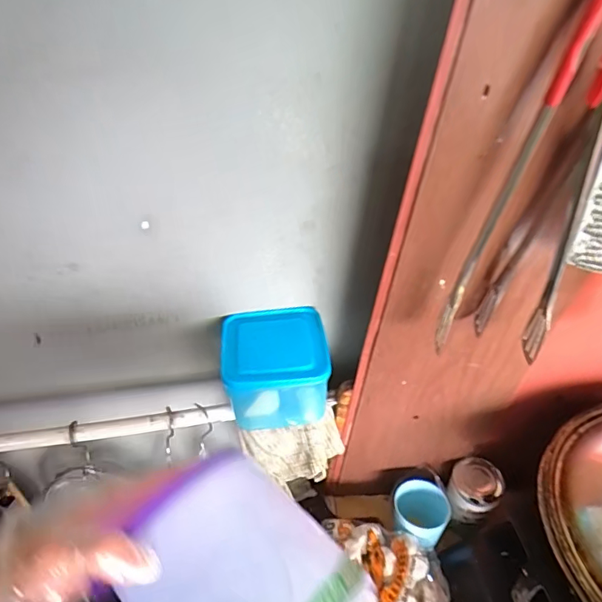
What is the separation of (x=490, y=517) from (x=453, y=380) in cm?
23.0

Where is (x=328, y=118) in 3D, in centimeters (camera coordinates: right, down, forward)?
(2.8, -19.2, 50.3)

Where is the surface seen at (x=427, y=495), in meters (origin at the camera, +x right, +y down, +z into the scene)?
(0.185, 0.284, 0.702)

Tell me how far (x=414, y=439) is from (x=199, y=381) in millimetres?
326

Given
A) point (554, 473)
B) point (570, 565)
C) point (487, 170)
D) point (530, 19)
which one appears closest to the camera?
point (530, 19)

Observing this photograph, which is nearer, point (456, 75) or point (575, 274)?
point (456, 75)

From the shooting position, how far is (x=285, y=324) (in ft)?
2.045

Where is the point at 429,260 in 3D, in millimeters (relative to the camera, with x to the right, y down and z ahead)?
(126, -40, 470)

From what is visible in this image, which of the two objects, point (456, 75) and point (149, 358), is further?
point (149, 358)

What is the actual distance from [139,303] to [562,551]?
0.553m

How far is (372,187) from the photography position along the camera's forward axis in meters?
0.568

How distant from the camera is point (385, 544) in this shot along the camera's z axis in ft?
2.142

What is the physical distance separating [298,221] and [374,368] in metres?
0.198

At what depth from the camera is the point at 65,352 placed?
0.671 m

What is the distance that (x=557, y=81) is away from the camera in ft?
1.088

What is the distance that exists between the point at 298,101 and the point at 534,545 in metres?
0.573

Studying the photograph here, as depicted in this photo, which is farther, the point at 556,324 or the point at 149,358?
the point at 149,358

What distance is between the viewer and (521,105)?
0.378 meters

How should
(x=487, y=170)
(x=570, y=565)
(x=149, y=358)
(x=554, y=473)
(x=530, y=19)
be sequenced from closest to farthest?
(x=530, y=19) → (x=487, y=170) → (x=570, y=565) → (x=554, y=473) → (x=149, y=358)

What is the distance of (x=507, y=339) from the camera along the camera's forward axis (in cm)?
56.0

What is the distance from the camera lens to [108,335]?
2.149 ft

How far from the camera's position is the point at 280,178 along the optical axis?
0.540 meters

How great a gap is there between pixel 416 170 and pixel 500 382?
1.087 ft
